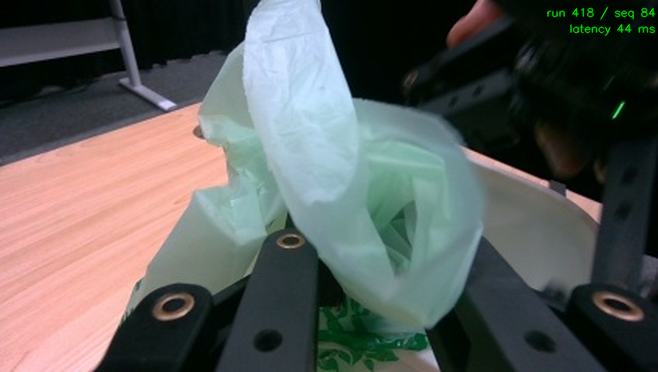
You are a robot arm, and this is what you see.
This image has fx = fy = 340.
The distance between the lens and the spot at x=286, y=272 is 7 centimeters.
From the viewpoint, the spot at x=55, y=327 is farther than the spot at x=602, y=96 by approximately 13 centimeters.
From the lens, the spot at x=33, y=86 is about 169 centimeters away.
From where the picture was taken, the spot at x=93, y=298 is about 26 centimeters away.
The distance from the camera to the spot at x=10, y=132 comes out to 145 centimeters.
